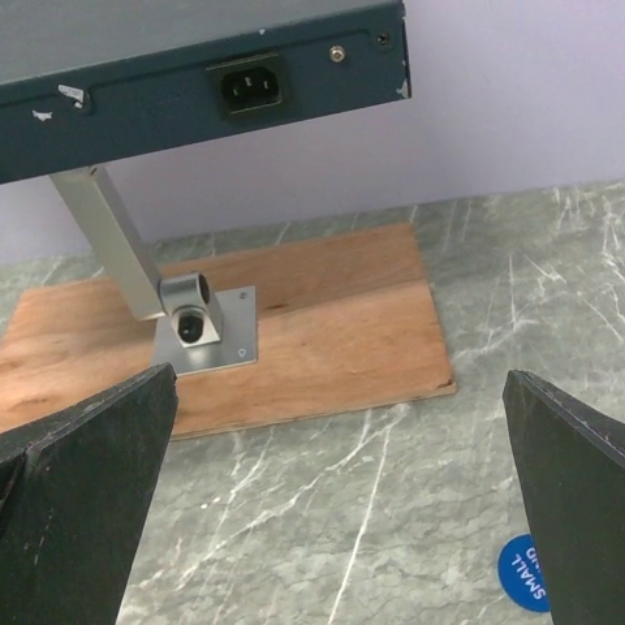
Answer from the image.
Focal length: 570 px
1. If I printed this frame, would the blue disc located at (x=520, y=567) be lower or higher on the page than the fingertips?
In the frame, the blue disc located at (x=520, y=567) appears lower than the fingertips.
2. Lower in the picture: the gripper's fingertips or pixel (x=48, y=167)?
The gripper's fingertips are lower in the picture.
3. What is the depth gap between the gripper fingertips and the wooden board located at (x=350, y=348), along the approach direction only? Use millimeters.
222 mm forward.
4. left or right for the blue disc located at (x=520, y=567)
Going by the photo, right.
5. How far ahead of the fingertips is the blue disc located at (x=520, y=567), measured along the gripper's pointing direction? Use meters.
0.030 m ahead.
